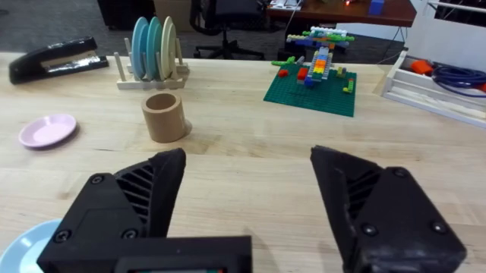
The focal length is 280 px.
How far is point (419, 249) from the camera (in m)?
0.099
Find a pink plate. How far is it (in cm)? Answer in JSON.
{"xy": [49, 129], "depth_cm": 44.3}
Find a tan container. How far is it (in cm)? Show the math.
Location: (168, 125)
Edge pixels: (157, 92), (173, 141)
Span in the image = √((173 - 157)² + (141 - 92)²) = 52 px
Physical span ≈ 7.9 cm
Depth = focal length × physical span / span in the image = 280 × 7.9 / 52 = 42.5 cm
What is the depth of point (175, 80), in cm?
54.1
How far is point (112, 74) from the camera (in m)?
0.592
